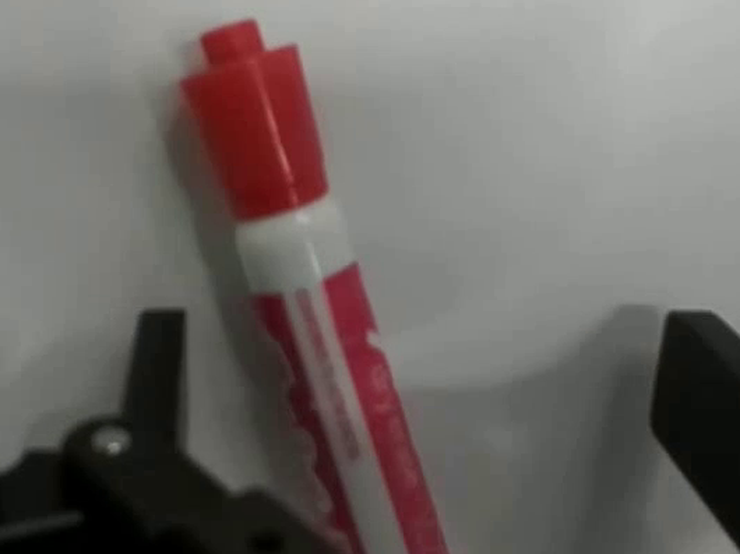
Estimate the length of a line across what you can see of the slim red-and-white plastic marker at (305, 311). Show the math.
True span ≈ 1.6 cm
Edges: (261, 325), (364, 294)
Apparent span = sqrt((364 - 261)^2 + (325 - 294)^2) = 108 px
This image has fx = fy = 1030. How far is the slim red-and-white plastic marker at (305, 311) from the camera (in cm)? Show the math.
Depth = focal length * true span / apparent span = 1030 * 1.6 / 108 = 15.3 cm
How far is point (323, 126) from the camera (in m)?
0.165
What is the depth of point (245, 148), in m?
0.153
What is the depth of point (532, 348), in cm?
17.2
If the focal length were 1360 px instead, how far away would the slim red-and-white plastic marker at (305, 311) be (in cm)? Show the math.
Depth = focal length * true span / apparent span = 1360 * 1.6 / 108 = 20.1 cm
